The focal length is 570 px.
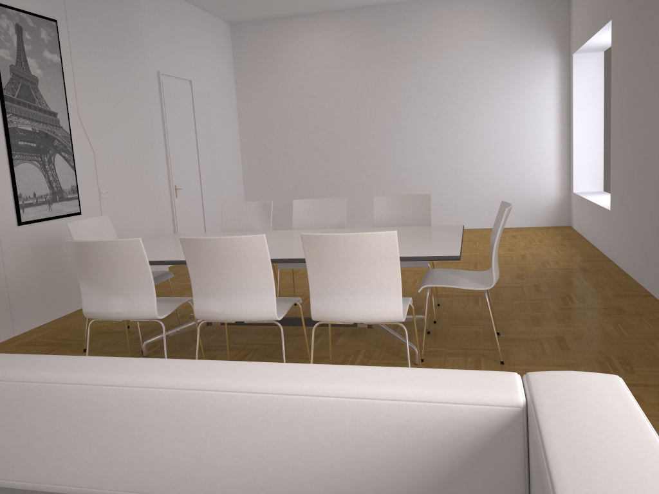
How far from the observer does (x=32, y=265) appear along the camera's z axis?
4.82 meters

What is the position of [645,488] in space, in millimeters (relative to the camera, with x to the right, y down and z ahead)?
(408, 327, 735)

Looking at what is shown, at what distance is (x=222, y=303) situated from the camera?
3018 millimetres

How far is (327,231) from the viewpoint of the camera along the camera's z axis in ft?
14.2

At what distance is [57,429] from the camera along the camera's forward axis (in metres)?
1.25

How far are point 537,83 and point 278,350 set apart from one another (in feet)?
20.9

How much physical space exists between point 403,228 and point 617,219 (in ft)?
9.19

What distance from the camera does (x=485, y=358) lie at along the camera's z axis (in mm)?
3500

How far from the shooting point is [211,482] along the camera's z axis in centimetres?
115

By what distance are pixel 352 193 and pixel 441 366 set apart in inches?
237

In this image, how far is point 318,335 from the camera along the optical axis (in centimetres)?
415

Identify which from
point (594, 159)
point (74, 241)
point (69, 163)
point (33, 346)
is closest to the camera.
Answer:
point (74, 241)

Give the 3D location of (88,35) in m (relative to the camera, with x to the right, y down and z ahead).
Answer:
(-2.37, -1.97, 5.61)

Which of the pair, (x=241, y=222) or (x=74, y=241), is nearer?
(x=74, y=241)

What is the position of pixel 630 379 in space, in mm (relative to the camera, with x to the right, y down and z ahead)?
(1617, 778, 3066)

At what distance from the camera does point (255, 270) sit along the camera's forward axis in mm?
2937

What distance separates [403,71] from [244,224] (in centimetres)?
486

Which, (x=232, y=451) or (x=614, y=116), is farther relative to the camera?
(x=614, y=116)

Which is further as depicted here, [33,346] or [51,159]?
[51,159]

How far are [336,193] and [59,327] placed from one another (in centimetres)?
533

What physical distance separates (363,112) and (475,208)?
2308 millimetres

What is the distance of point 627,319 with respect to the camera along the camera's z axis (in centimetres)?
407

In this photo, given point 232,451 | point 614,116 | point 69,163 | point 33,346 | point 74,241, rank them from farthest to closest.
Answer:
1. point 614,116
2. point 69,163
3. point 33,346
4. point 74,241
5. point 232,451
